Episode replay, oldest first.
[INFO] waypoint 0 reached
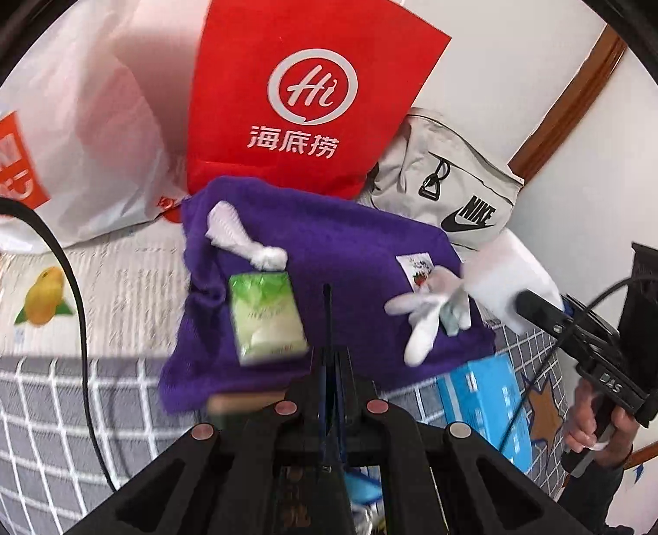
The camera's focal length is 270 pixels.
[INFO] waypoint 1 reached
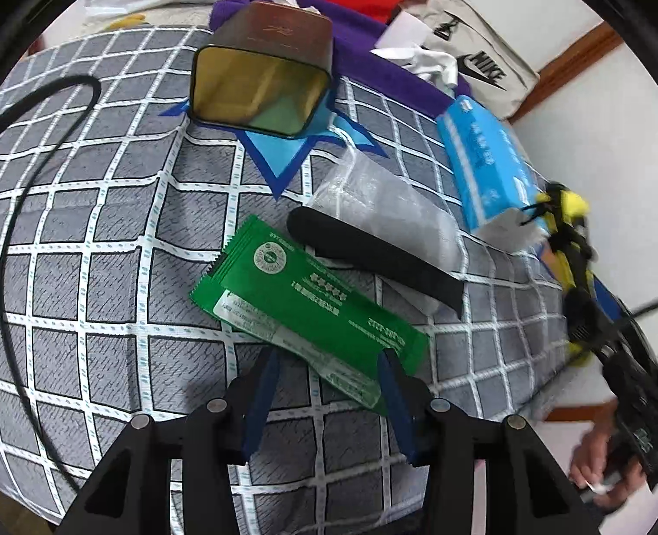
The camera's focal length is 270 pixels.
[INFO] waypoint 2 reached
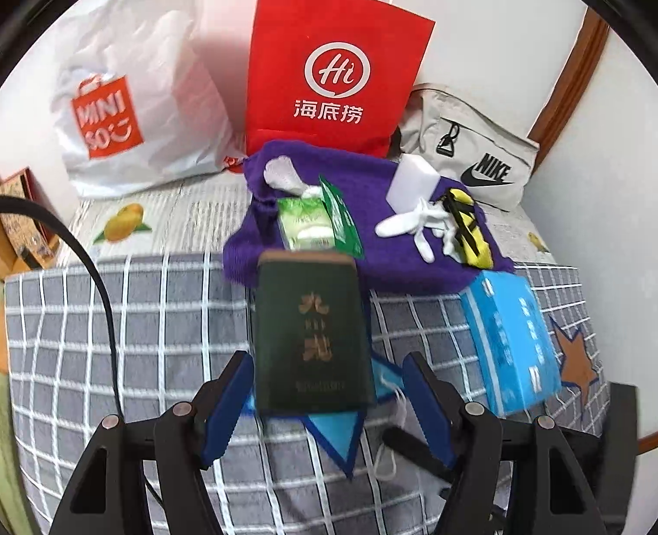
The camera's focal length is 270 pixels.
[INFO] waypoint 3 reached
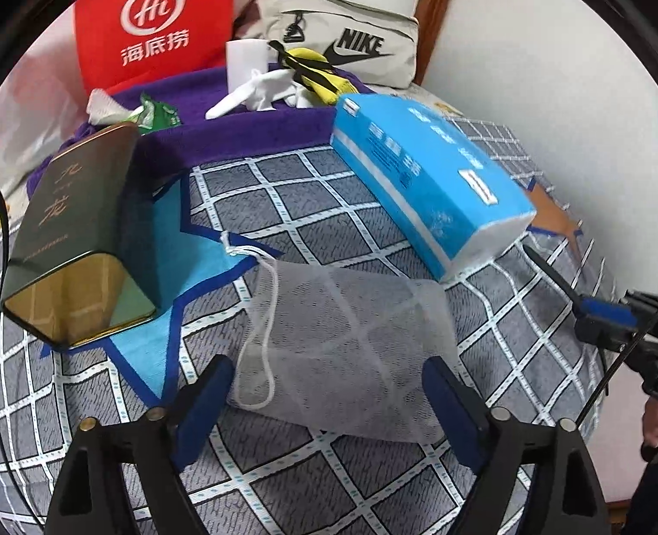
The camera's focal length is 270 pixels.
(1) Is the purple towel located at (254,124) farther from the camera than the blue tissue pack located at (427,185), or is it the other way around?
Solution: the purple towel
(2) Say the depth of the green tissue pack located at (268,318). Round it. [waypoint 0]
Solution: 20 centimeters
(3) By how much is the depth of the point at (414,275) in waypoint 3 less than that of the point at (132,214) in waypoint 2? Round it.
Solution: 11 centimeters
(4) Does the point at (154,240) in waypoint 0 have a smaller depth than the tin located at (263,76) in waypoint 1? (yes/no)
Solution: no
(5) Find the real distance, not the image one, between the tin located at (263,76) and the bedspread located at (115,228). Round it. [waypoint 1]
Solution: 11 centimeters
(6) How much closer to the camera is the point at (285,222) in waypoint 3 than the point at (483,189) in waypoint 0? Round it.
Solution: 21 centimeters
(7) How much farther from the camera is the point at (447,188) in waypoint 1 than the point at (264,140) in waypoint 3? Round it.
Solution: 3 centimeters
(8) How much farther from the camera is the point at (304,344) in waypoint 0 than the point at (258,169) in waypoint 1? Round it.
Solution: 5 centimeters
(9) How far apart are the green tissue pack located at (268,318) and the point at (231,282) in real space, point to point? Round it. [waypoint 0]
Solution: 4 centimeters
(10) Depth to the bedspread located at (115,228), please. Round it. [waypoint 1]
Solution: 10 centimeters
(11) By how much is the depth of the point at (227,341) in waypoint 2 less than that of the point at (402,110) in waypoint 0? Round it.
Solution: 4 centimeters
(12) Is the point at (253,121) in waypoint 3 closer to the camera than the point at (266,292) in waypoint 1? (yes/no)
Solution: no
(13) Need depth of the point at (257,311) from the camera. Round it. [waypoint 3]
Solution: 13 centimeters
